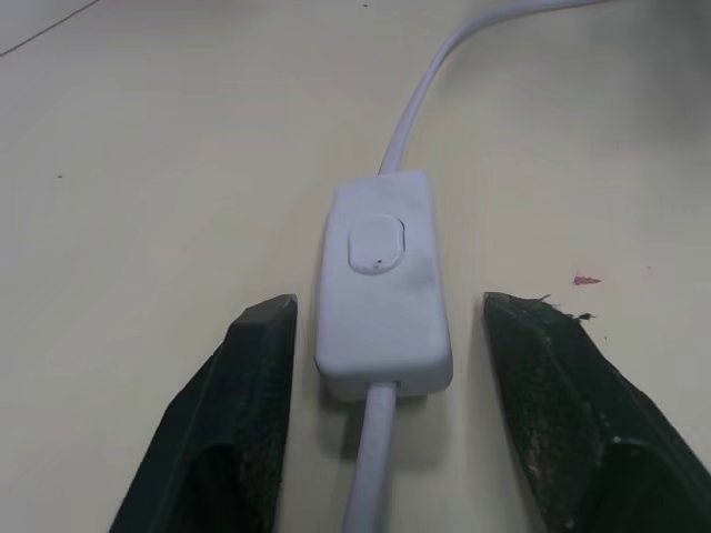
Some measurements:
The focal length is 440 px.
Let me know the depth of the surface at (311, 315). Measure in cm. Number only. 10.9
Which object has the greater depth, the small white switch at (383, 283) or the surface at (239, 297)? surface at (239, 297)
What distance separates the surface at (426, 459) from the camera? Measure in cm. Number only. 8.8
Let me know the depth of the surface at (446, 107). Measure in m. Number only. 0.154
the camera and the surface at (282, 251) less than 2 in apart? nope
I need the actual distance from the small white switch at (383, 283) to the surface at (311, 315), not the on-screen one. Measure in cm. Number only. 2.7
